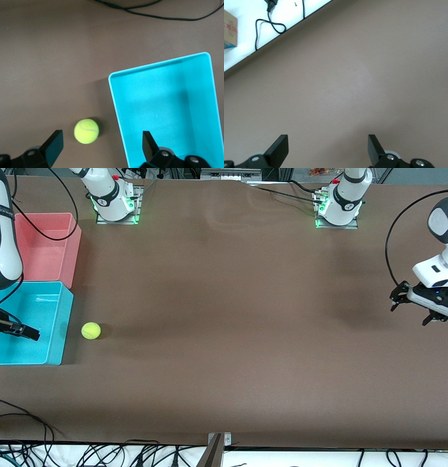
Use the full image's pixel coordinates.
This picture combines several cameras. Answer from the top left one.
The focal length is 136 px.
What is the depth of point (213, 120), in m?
0.339
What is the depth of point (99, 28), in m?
0.388
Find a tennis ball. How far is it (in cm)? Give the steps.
Position in the image: (86, 131)
Opposite edges: (74, 131), (99, 131)
Size in the image = 99 - 74 = 25 px
True size ≈ 6.9 cm
Depth = focal length * true size / size in the image = 136 * 6.9 / 25 = 37.5 cm
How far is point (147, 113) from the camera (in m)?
0.416
